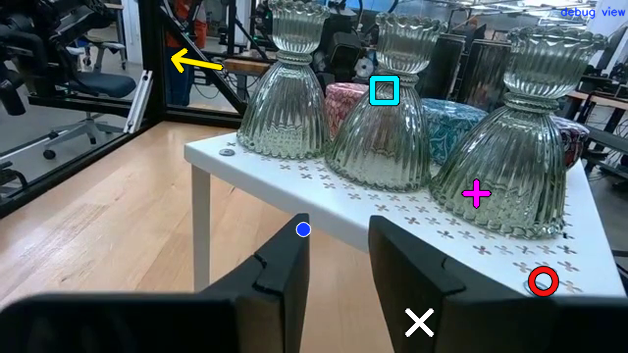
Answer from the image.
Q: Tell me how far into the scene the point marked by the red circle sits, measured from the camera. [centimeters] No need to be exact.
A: 12
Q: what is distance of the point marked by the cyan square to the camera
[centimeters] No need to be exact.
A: 18
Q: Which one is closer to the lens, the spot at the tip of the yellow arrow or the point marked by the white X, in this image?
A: point marked by the white X
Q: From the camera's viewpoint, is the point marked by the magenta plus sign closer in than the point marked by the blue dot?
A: No.
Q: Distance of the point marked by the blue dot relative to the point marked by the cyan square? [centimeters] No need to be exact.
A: 11
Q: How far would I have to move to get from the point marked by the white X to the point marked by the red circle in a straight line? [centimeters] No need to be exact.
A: 8
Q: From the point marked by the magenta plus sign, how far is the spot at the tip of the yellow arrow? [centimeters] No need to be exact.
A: 74
